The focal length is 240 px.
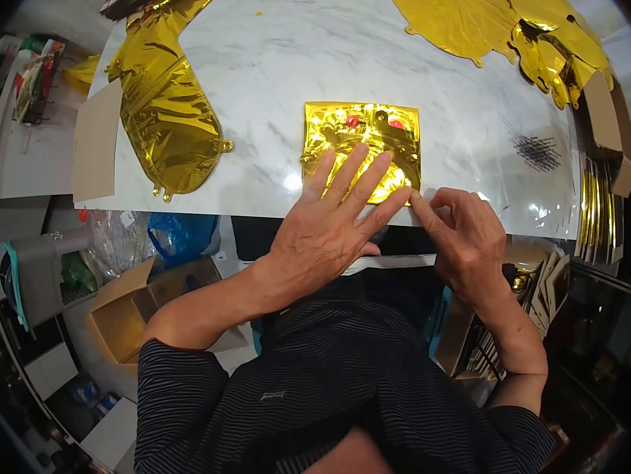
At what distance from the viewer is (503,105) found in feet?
0.739

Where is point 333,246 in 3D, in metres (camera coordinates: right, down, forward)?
(0.018, 0.010, 0.245)

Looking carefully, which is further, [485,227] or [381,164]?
[381,164]

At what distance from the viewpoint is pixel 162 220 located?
23.55 inches

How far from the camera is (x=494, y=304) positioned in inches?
8.85

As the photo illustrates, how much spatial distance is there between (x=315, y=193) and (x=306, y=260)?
0.070 metres

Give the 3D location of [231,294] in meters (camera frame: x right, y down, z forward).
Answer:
(-0.096, 0.066, 0.259)

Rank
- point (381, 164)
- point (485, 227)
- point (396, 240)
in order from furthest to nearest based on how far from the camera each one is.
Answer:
point (396, 240) → point (381, 164) → point (485, 227)

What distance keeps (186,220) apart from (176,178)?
0.462 m

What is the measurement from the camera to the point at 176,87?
0.251 meters

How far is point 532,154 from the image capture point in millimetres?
232

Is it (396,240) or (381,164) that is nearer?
(381,164)

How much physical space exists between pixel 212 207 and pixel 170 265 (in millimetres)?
584

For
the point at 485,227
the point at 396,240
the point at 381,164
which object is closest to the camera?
the point at 485,227

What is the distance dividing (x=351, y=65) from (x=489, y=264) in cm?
27.7

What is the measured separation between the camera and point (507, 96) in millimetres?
220

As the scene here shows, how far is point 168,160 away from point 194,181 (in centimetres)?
5.7

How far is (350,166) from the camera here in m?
0.247

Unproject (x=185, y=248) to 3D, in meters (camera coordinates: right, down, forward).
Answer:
(-0.409, 0.037, 0.685)

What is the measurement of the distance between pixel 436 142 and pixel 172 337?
40.3 cm

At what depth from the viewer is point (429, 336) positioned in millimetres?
599

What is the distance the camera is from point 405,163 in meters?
0.245
